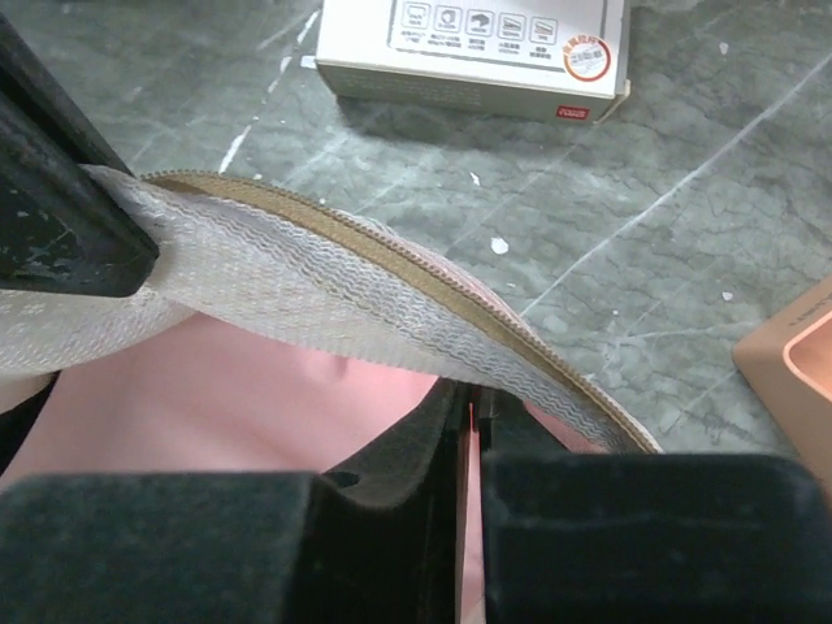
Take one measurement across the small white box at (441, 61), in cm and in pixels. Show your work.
True size ≈ 11.4 cm
Endpoints: (316, 61), (627, 61)
Size in pixels = 627 - 316 = 311 px
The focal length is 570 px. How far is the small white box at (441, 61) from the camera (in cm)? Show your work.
Distance = focal length · true size / size in pixels = 570 · 11.4 / 311 = 20.9 cm
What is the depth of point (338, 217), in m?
0.094
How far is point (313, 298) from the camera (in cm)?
9.9
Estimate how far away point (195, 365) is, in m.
0.209
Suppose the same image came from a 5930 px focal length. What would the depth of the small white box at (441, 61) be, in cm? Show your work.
Distance = focal length · true size / size in pixels = 5930 · 11.4 / 311 = 217.4 cm
